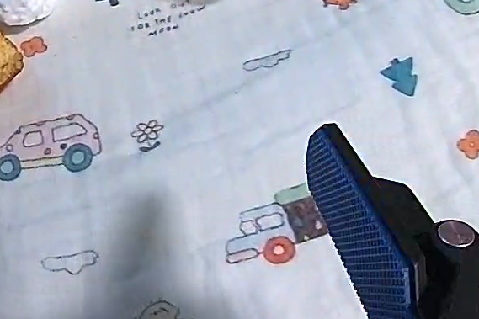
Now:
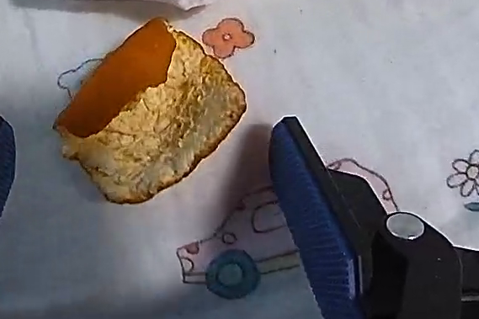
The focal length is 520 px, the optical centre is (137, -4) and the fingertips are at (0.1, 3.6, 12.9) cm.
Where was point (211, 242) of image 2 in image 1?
[0, 149]
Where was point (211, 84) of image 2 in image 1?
[16, 67]
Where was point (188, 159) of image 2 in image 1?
out of view
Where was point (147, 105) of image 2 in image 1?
out of view
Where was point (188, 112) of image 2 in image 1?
[1, 79]
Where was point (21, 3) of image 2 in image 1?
out of view
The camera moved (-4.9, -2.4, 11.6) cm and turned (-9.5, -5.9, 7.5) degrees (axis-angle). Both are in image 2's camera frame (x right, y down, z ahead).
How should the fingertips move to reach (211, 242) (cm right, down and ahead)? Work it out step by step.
Same point in image 1: (0, 149)
Lens distortion: significant, but it mostly cancels in the depth
Without the rotation = (0, 149) rotated by (9.5, 5.9, -7.5) degrees = (74, 69)
Parallax in y = 69 - 242 = -173 px
Pixels from centre = 69 - (-4) = 73 px
Depth = (focal length × move down - pixels from centre × move ahead) / parallax = (520 × (-2.4) - 73 × 11.6) / (-173) = (-1248 - 846.8) / (-173) = -2094.8 / (-173) = 12.1 cm
Right of the camera ≈ 1.9 cm
Down from the camera ≈ 6.3 cm
Offset = (right, down, depth) - fingertips = (1.9, 6.3, 12.1) - (0.1, 3.6, 12.9) = (1.8, 2.7, -0.8) cm
If I closed now, would that point be between the fingertips? no
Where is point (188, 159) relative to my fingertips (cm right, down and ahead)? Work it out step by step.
Same point in image 1: out of view, so can't triangulate
Depth by eye ≈ 11.8 cm
Right of the camera = (x - centre x) × depth / focal length = (188 - 137) × 11.8 / 520 = 1.2 cm
Down from the camera = (y - centre y) × depth / focal length = (159 - (-4)) × 11.8 / 520 = 3.7 cm
Offset = (right, down, depth) - fingertips = (1.2, 3.7, 11.8) - (0.1, 3.6, 12.9) = (1.1, 0.1, -1.1) cm
If I closed now, would that point be between the fingertips? yes
